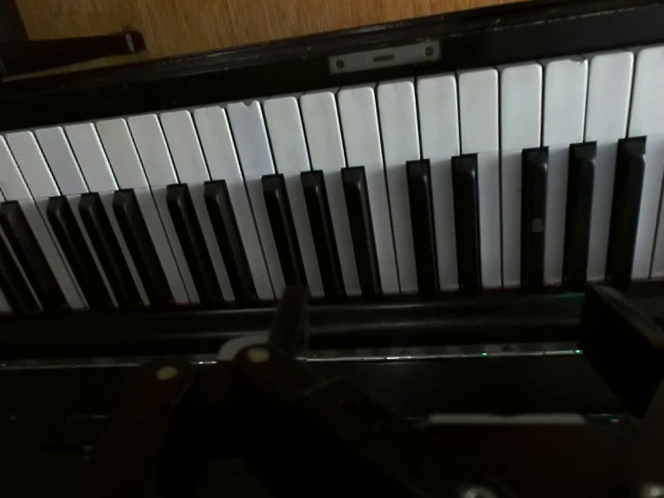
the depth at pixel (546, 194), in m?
0.309
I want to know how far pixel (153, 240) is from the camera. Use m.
0.376
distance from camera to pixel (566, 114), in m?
0.288
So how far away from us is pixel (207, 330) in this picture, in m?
0.377
